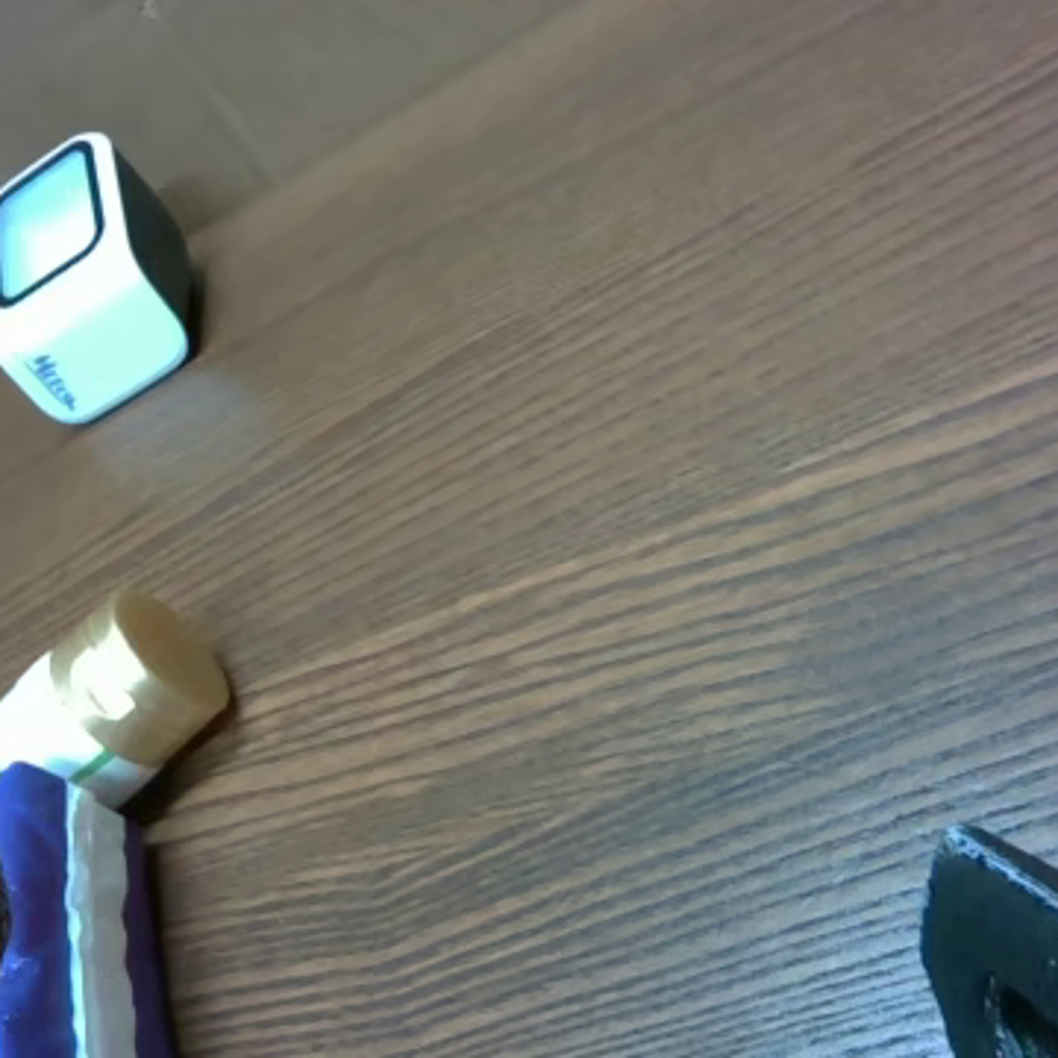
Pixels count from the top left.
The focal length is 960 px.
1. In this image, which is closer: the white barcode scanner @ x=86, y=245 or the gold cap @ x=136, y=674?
The gold cap.
